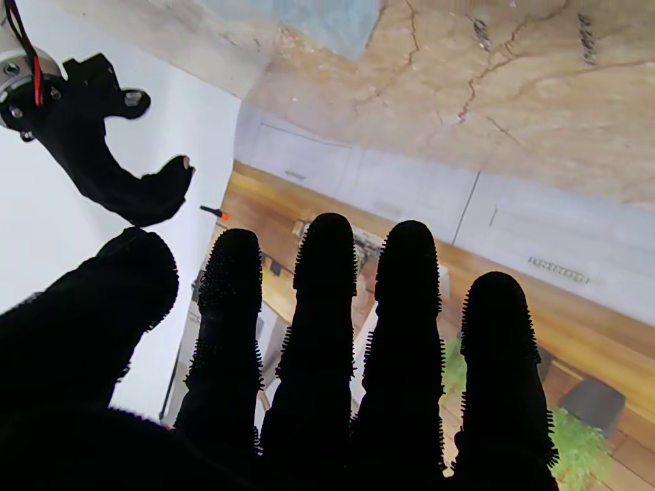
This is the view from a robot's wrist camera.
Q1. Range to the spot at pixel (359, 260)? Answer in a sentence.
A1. The estimated depth of the spot at pixel (359, 260) from the camera is 31.8 inches.

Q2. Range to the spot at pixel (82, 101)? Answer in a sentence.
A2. The estimated depth of the spot at pixel (82, 101) from the camera is 13.8 inches.

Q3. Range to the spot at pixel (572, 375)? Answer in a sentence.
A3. The estimated depth of the spot at pixel (572, 375) from the camera is 18.2 inches.

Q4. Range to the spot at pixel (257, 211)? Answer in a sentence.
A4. The estimated depth of the spot at pixel (257, 211) from the camera is 44.2 inches.

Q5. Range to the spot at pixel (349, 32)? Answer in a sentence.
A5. The estimated depth of the spot at pixel (349, 32) from the camera is 11.6 inches.

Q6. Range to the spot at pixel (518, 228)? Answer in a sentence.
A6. The estimated depth of the spot at pixel (518, 228) from the camera is 22.3 inches.

